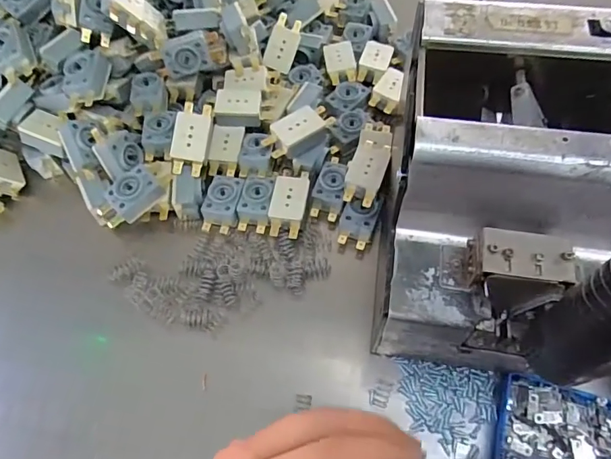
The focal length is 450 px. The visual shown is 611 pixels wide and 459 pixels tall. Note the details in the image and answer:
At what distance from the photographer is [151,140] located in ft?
1.200

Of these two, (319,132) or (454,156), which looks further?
(319,132)

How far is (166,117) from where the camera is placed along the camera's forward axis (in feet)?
1.237

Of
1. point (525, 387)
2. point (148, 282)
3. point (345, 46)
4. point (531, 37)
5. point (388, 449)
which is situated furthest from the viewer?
point (345, 46)

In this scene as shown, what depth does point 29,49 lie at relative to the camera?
368 millimetres

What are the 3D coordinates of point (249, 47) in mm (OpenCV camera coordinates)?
(-48, -153, 384)

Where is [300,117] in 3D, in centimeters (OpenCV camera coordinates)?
(-0.4, -8.9, 35.9)

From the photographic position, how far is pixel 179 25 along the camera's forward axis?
391 millimetres

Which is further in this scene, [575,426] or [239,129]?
[239,129]

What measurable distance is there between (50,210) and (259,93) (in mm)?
209

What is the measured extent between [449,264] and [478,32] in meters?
0.128

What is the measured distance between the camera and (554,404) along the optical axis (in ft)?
0.905

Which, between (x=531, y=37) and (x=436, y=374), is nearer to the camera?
(x=531, y=37)

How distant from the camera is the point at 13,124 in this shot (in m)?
0.367

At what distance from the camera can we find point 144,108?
383 mm

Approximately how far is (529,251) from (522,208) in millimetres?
37

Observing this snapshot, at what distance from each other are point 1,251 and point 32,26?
19.2 cm

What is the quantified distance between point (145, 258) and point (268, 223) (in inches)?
4.10

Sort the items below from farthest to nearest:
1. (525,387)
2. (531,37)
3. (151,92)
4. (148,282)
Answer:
(151,92) > (148,282) > (525,387) > (531,37)

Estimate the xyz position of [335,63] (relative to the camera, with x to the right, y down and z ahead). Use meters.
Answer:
(0.028, -0.153, 0.417)

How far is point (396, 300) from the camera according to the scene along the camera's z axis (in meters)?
0.242

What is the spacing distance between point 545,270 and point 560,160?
5.3cm

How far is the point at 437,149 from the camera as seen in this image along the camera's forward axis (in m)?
0.211
